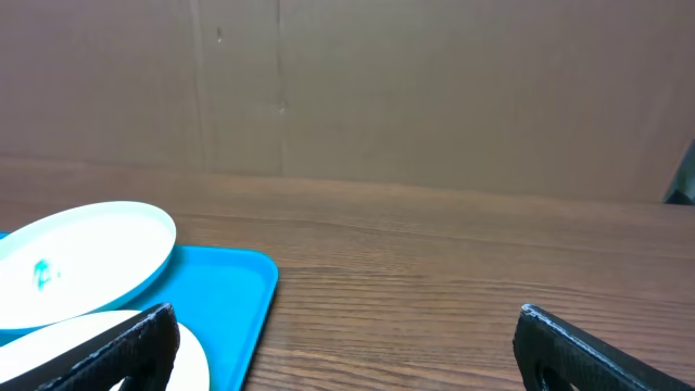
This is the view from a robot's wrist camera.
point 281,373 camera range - 28.2 cm
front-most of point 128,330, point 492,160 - point 128,330
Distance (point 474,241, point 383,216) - 12.7 cm
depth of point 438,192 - 58.5 cm
